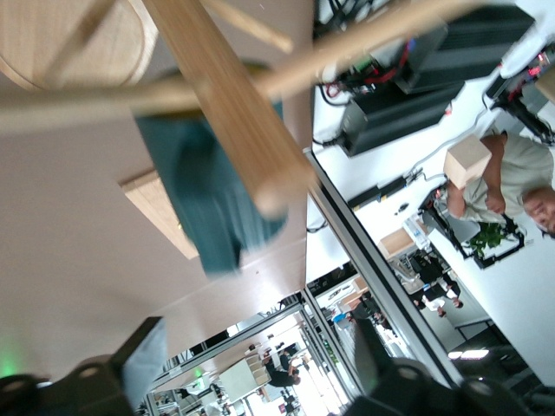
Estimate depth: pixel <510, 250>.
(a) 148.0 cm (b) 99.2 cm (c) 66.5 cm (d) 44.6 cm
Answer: a
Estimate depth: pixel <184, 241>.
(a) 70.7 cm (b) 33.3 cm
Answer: a
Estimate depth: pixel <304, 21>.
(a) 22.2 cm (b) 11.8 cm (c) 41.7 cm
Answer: c
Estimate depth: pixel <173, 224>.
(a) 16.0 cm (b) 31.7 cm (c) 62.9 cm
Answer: c
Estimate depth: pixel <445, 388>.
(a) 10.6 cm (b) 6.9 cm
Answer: a
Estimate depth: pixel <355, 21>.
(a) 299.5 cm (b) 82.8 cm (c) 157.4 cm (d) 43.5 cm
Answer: d
